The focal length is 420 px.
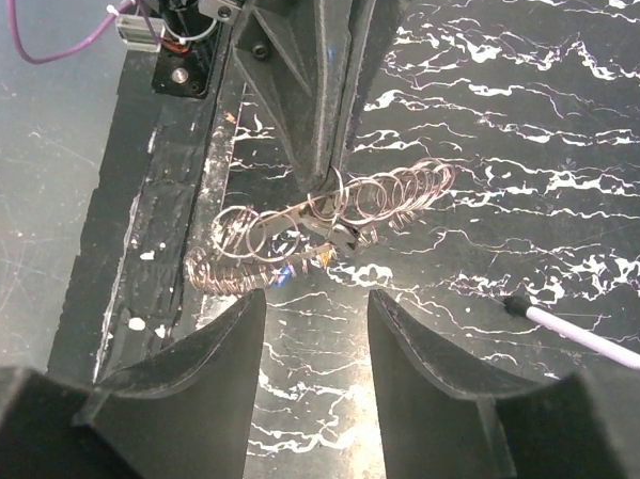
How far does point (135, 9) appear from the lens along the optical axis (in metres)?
0.545

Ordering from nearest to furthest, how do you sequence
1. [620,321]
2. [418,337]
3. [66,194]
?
1. [418,337]
2. [620,321]
3. [66,194]

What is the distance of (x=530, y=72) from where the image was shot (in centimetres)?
52.0

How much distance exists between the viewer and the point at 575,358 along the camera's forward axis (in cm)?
44.3

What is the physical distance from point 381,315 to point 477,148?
0.436m

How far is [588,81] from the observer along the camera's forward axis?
0.517 meters

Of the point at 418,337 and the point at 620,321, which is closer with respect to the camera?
the point at 418,337

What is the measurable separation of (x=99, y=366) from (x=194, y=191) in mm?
219

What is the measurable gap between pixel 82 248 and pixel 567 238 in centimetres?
55.3

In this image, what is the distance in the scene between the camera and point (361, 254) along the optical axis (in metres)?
0.471

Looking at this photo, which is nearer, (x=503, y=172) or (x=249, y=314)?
(x=249, y=314)

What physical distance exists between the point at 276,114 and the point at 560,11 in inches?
21.45

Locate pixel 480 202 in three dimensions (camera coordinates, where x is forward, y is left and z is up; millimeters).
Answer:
(483, -185, 43)

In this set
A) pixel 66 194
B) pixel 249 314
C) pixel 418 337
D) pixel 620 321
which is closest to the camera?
pixel 418 337

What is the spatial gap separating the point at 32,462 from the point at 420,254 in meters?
0.456

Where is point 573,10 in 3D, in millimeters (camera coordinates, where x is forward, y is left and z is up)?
(540, -328, 297)

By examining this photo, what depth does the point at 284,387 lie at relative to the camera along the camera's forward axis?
1.442 feet

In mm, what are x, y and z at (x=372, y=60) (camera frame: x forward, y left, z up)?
(161, -20, 69)

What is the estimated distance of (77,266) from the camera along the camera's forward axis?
0.471 metres

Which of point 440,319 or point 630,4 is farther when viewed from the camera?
point 630,4

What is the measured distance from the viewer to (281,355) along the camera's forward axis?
17.60 inches

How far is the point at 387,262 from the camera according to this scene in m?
0.468

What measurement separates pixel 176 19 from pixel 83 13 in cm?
16.2
